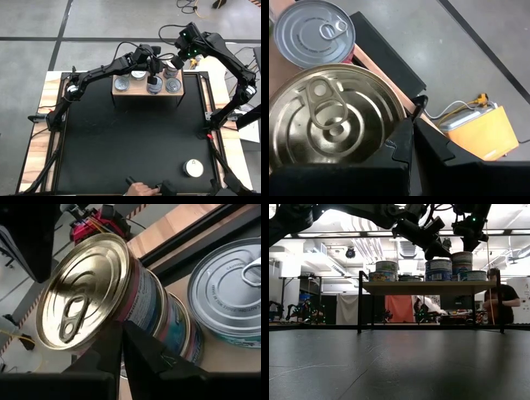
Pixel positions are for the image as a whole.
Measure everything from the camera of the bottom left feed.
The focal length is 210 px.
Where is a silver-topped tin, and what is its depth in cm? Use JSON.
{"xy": [259, 291], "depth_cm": 14.8}
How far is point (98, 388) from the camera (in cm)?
3.5
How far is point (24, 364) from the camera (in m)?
2.180
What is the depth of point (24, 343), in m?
2.377
